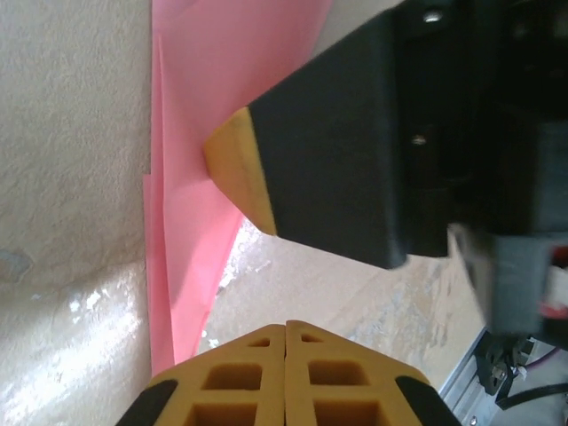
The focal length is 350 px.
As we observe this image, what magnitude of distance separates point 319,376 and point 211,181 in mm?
77

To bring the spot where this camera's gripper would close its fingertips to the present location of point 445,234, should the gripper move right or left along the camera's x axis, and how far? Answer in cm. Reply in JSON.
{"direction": "right", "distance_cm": 4.0}

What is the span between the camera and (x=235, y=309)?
142 mm

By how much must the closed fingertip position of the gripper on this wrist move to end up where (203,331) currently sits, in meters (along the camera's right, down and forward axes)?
(-0.031, 0.013, 0.041)

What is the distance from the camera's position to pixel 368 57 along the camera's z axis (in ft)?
0.227

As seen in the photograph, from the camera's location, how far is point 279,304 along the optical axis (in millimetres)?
156

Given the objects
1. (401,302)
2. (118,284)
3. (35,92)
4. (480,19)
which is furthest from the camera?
(401,302)

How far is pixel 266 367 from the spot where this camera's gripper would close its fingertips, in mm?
26

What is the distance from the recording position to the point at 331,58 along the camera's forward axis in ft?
0.235

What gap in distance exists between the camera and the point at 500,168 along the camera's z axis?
65 mm

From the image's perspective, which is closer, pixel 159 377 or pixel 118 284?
pixel 159 377

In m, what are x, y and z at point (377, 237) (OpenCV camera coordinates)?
(0.024, 0.006, 0.084)

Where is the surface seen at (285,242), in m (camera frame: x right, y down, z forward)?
(0.002, 0.014, 0.152)

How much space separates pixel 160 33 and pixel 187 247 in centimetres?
7.1

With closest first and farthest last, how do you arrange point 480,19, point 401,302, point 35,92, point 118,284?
point 480,19
point 35,92
point 118,284
point 401,302

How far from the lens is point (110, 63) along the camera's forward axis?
0.328 feet

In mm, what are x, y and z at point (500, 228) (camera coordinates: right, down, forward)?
(42, 3, 65)

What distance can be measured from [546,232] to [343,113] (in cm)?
4.3

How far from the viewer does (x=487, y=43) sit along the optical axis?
0.066 m

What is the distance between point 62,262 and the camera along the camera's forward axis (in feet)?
0.332

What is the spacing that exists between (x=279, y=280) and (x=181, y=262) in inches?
1.87

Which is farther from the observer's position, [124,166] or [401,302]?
[401,302]

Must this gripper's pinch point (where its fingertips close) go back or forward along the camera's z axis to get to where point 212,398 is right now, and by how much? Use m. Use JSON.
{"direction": "back", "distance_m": 0.035}

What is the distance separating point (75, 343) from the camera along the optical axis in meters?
0.107

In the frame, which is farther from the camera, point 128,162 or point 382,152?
point 128,162

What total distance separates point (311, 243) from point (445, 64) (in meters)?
0.051
